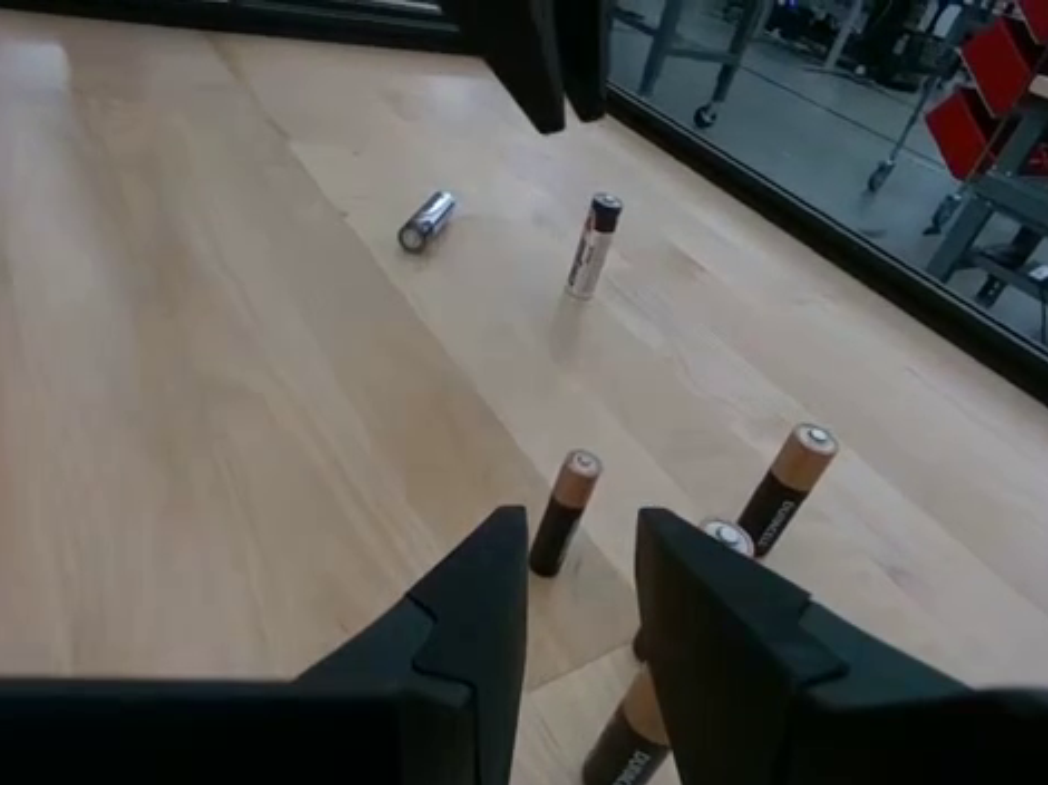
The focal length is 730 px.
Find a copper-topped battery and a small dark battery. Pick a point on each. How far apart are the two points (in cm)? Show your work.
Copper-topped battery: at (580, 471), depth ≈ 18.3 cm
Small dark battery: at (634, 745), depth ≈ 14.4 cm
Gap in the image plane ≈ 5.2 cm
Depth gap = 18.3 - 14.4 = 3.9 cm
Total distance = √(gap in the image plane² + depth gap²) = √(5.2² + 3.9²) = 6.5 cm
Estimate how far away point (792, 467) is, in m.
0.211
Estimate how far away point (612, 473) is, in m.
0.248
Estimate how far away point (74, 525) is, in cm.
18.3
